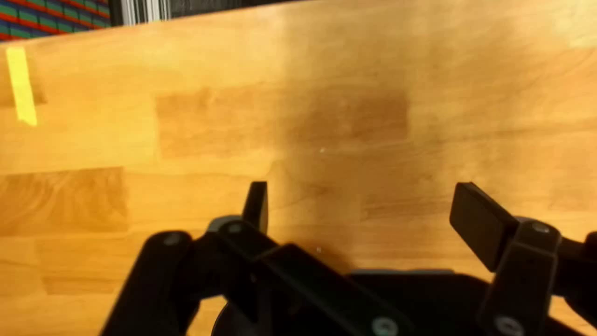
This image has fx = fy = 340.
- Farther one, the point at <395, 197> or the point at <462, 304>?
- The farther one is the point at <395, 197>.
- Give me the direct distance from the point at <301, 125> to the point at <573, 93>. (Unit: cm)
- Around 25.8 centimeters, point to point.
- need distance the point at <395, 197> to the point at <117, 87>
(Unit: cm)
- Close to 33.3 centimeters.
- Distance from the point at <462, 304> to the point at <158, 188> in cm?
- Just about 37.3 centimeters.
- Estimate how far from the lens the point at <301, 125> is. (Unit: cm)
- Its depth is about 36.3 centimeters.
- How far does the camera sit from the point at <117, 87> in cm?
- About 39.2 centimeters from the camera.
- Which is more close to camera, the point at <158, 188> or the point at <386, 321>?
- The point at <386, 321> is closer to the camera.
